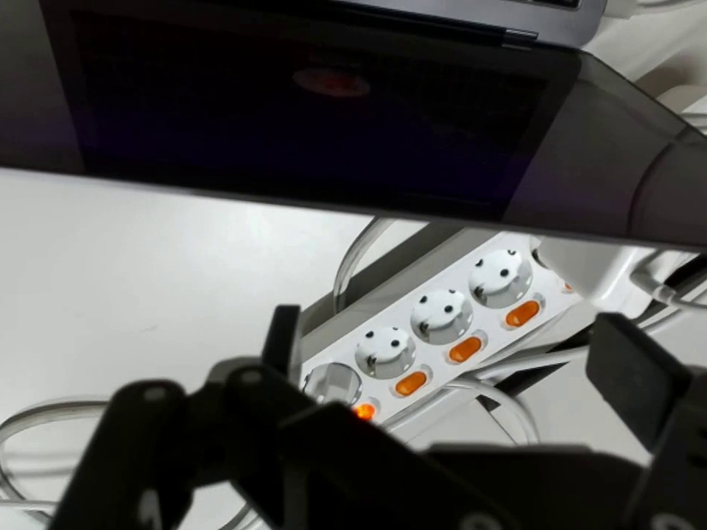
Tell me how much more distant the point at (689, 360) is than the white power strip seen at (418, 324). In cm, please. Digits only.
8.0
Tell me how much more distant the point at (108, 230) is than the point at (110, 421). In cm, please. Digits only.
23.9
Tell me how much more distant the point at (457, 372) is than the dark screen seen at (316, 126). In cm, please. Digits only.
18.8
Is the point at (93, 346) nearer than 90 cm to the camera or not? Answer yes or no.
yes
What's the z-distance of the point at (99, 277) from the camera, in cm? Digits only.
35.1
